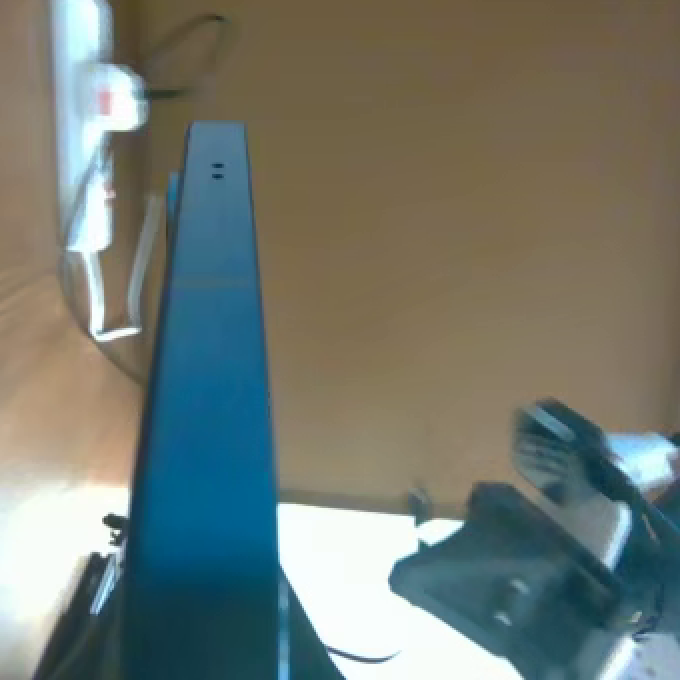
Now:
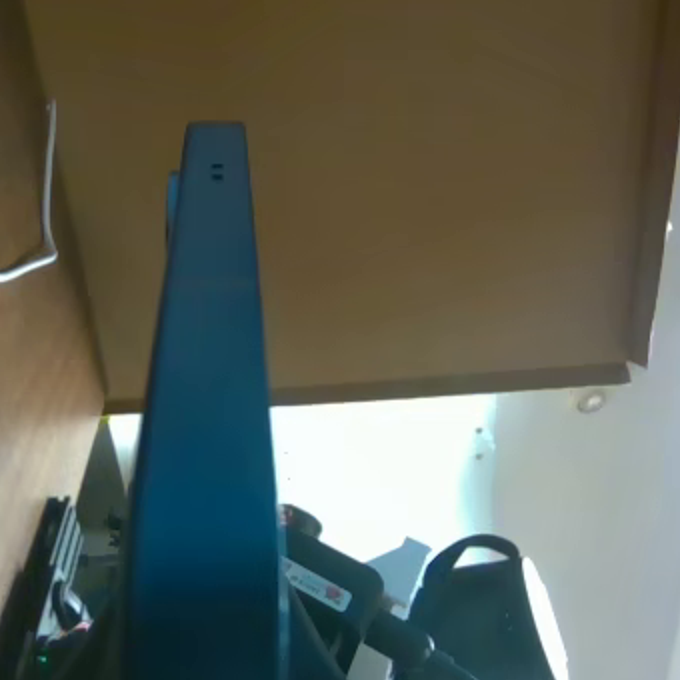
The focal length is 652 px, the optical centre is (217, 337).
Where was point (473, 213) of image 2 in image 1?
[519, 354]
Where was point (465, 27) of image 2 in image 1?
[531, 190]
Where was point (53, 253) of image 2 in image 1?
[133, 325]
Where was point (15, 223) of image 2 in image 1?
[112, 292]
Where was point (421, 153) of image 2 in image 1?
[477, 292]
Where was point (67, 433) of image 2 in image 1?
[114, 493]
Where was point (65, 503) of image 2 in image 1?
[107, 558]
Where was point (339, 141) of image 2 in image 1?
[404, 270]
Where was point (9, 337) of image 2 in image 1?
[91, 391]
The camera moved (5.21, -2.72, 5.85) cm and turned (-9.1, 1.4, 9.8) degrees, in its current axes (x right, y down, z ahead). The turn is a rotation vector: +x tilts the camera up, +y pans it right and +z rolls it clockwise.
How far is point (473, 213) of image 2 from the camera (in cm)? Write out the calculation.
Same point in image 1: (519, 354)
Lens distortion: small
Without the rotation = (519, 354) rotated by (9.1, -1.4, -9.8) degrees = (494, 200)
Disparity in x = 494 - 473 = 21 px
Pixels from centre = 494 - 217 = 277 px
Depth = (focal length · move right - pixels from centre · move ahead) / disparity = (652 · 5.21 - 277 · 5.85) / 21 = (3396.92 - 1620.45) / 21 = 1776.47 / 21 = 84.6 cm
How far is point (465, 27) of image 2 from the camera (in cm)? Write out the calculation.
Same point in image 1: (531, 190)
Lens distortion: small
Without the rotation = (531, 190) rotated by (9.1, -1.4, -9.8) degrees = (489, 25)
Disparity in x = 489 - 465 = 24 px
Pixels from centre = 489 - 217 = 272 px
Depth = (focal length · move right - pixels from centre · move ahead) / disparity = (652 · 5.21 - 272 · 5.85) / 24 = (3396.92 - 1591.2) / 24 = 1805.72 / 24 = 75.2 cm
